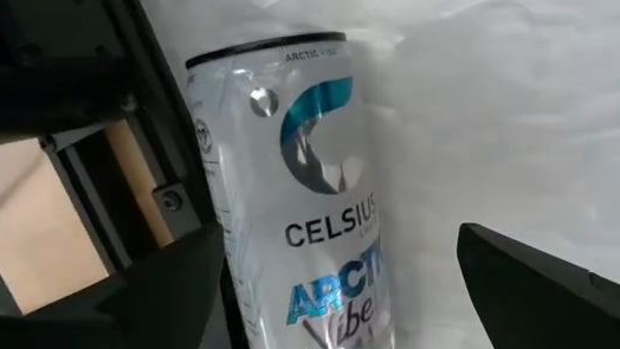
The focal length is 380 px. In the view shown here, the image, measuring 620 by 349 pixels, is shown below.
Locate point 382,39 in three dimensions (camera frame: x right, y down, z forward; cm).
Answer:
(2.7, -5.1, 14.4)

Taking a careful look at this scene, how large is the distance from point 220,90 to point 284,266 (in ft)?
0.179

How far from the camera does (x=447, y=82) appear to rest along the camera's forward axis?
0.463ft

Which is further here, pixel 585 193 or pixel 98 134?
pixel 98 134

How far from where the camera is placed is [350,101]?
11.4 cm

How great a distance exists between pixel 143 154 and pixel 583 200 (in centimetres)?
17.6

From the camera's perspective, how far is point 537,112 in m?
0.135

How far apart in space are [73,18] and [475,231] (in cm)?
14.3

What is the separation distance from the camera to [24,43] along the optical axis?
0.113 meters

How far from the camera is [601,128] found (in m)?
0.130

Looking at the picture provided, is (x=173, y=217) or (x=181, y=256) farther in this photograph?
(x=173, y=217)

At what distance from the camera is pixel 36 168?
21.0 cm

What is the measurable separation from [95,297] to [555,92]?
0.481 feet

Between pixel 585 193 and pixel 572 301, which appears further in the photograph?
pixel 585 193

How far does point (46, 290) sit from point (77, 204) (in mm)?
94

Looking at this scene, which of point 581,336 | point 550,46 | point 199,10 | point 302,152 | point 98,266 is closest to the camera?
point 581,336

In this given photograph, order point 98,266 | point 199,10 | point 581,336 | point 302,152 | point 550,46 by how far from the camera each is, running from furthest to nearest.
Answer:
point 98,266, point 199,10, point 550,46, point 302,152, point 581,336

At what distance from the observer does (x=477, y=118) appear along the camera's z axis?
0.142 metres

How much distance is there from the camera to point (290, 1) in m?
0.150

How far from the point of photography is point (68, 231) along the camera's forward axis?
21.2 centimetres

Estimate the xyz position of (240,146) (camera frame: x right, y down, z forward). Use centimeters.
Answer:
(-2.0, -0.8, 10.8)

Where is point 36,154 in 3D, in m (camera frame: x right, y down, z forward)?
(-0.152, -0.011, 0.208)

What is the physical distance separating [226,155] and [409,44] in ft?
0.263
